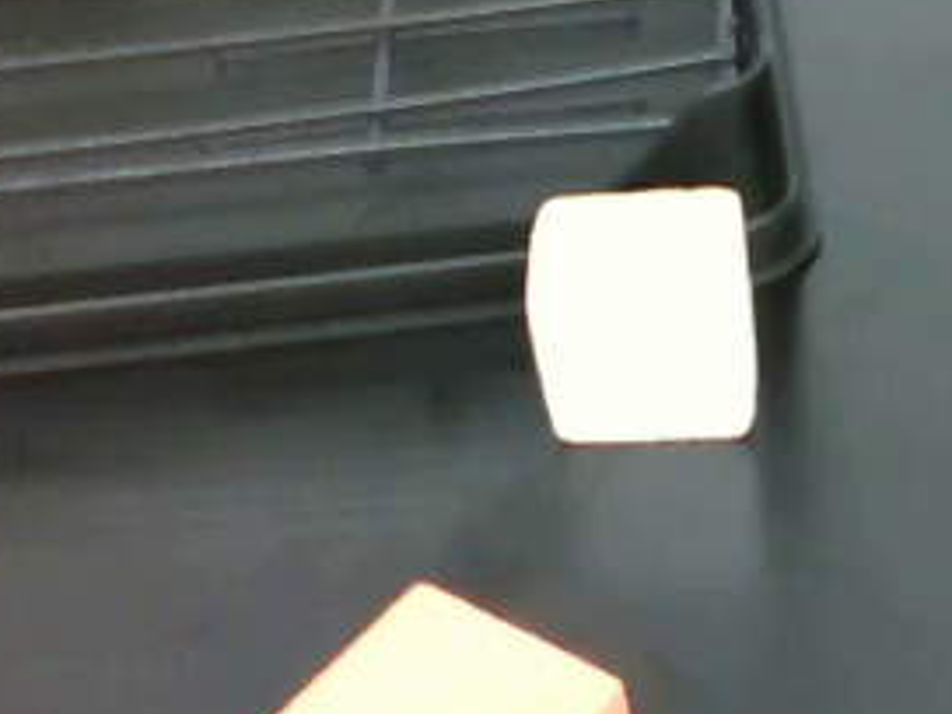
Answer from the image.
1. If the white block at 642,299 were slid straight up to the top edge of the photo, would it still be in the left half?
no
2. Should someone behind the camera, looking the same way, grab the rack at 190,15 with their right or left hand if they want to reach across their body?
right
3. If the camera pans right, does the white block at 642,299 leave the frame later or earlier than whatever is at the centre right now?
later
